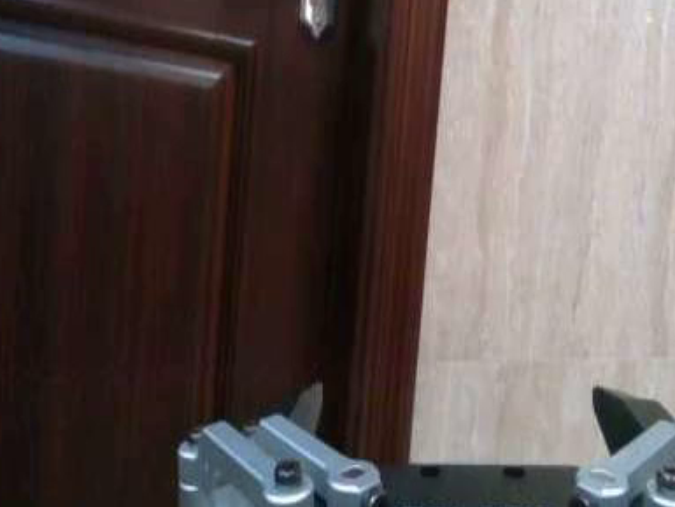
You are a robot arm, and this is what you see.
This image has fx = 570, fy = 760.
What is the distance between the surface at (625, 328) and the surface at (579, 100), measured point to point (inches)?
10.1 in
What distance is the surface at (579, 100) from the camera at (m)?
0.713 m
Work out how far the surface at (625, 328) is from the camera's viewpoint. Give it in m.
0.773 m
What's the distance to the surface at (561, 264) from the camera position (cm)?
73.0 cm
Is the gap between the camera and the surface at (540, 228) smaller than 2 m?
yes
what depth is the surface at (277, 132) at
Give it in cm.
70.2 cm
